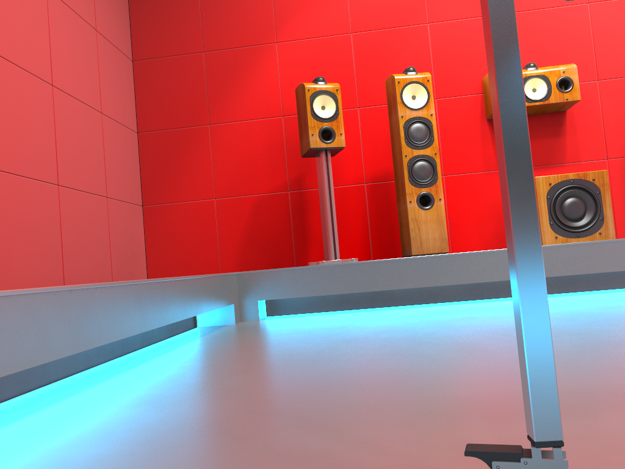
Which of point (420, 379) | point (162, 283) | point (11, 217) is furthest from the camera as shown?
point (11, 217)

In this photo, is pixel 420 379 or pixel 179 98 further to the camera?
pixel 179 98

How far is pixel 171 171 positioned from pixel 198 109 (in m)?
0.46

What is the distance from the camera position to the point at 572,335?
147 centimetres

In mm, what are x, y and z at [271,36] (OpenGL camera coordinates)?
(-271, 1318, -3612)

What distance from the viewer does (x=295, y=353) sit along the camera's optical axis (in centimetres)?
157

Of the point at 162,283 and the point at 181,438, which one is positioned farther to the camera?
the point at 162,283

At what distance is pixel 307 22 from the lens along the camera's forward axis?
3593 mm

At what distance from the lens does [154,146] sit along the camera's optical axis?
3655 millimetres

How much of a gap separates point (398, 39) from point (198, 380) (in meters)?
2.87

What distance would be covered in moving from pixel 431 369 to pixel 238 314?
1666 mm

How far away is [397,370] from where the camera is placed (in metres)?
1.21

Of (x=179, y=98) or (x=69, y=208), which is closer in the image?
(x=69, y=208)

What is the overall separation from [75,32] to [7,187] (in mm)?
1142

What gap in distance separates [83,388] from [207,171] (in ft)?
7.94

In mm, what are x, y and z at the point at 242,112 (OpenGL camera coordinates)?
(-470, 811, -3607)

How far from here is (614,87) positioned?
3376 millimetres

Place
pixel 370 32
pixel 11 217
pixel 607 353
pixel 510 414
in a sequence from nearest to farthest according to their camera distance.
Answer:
pixel 510 414 < pixel 607 353 < pixel 11 217 < pixel 370 32

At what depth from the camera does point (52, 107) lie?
2.66 meters

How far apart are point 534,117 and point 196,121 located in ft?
7.18

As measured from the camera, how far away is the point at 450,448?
69cm

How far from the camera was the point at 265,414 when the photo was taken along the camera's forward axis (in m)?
0.94

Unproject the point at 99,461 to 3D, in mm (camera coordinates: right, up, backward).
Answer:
(-299, -320, -762)
